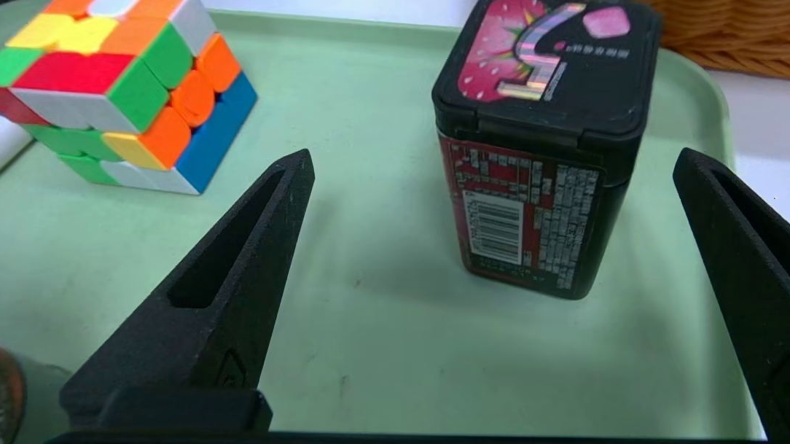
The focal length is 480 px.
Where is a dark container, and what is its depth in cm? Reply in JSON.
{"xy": [546, 138], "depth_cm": 9.5}
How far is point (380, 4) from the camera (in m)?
0.27
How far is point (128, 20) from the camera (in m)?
0.17
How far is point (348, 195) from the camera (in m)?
0.19
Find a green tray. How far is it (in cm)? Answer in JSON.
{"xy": [359, 327], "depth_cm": 15.6}
